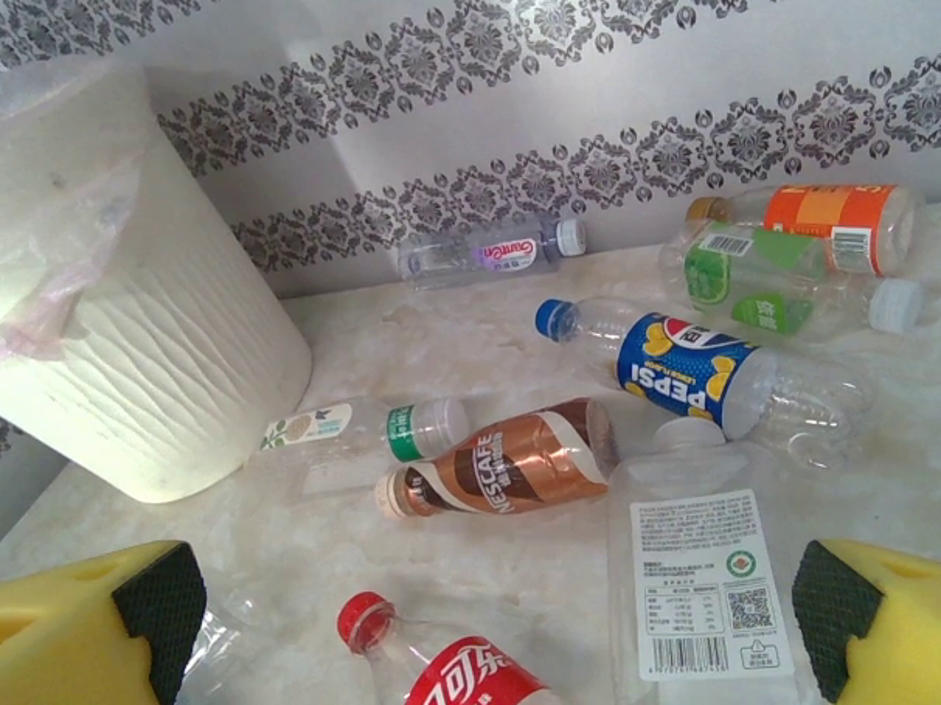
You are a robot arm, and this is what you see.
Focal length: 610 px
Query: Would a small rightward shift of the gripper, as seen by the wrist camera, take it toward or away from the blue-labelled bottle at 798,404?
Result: toward
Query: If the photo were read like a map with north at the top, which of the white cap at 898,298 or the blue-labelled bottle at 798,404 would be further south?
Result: the blue-labelled bottle
